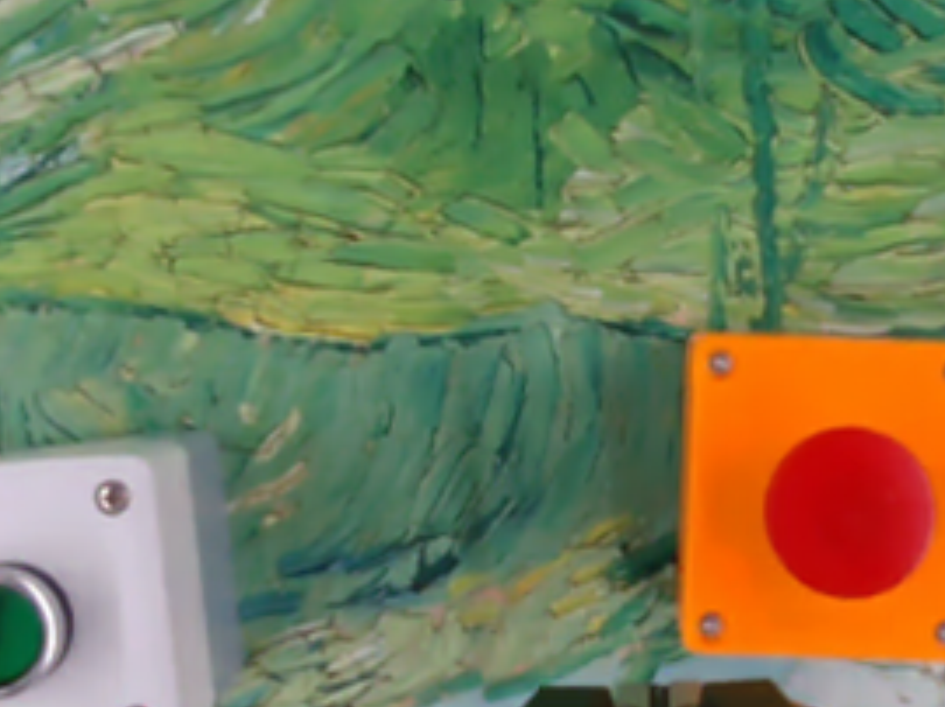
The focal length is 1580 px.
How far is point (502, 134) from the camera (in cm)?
44.5
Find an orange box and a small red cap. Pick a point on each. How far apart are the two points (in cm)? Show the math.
Orange box: at (778, 386), depth: about 38.4 cm
Small red cap: at (848, 491), depth: about 36.4 cm
Offset in the image plane: about 2.7 cm
Depth offset = 38.4 - 36.4 = 2.0 cm
Total distance = sqrt(offset in the image plane^2 + depth offset^2) = sqrt(2.7^2 + 2.0^2) = 3.4 cm
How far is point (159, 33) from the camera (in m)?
0.439
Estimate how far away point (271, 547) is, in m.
0.443
